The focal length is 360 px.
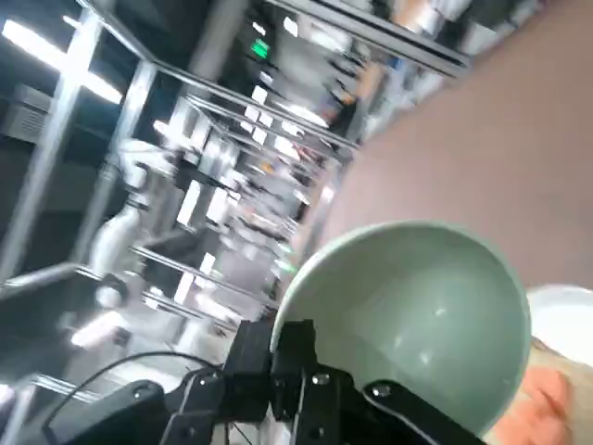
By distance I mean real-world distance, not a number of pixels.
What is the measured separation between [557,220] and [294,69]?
5.805m

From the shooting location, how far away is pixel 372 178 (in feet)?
4.044

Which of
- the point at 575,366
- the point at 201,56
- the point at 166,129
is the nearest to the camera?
the point at 575,366

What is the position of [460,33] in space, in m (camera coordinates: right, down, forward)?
(0.368, -0.441, 0.814)

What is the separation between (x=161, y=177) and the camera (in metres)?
1.234

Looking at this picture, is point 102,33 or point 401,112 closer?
point 401,112

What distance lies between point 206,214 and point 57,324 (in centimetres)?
237.7

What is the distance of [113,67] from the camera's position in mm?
3714

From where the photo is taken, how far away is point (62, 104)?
137.0 cm

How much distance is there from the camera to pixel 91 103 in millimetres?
3805

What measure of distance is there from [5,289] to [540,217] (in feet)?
5.973

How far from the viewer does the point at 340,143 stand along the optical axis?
2.031m

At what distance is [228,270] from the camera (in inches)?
171.10

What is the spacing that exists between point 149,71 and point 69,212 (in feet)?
10.087

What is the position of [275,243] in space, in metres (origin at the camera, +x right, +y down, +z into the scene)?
(-0.261, 0.187, 3.942)

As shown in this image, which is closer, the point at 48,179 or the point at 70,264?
the point at 48,179

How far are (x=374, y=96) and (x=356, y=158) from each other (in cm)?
50.4

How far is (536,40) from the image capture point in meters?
0.493

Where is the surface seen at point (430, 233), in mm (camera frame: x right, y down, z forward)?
(53, 3, 144)

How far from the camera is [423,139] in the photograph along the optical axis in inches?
32.60

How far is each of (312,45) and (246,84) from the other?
117.1 cm

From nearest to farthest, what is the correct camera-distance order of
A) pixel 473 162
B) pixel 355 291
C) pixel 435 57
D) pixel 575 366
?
pixel 355 291
pixel 575 366
pixel 473 162
pixel 435 57

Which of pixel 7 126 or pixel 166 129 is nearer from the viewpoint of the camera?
pixel 7 126
